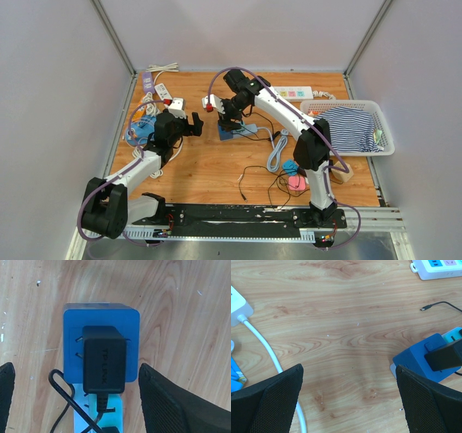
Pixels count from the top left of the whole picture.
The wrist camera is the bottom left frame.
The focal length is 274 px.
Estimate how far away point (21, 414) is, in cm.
30.8
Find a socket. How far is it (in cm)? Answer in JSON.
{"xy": [99, 317], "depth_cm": 20.7}
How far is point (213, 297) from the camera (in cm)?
30.3
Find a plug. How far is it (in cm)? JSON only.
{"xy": [105, 361], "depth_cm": 16.4}
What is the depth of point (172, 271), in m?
0.293
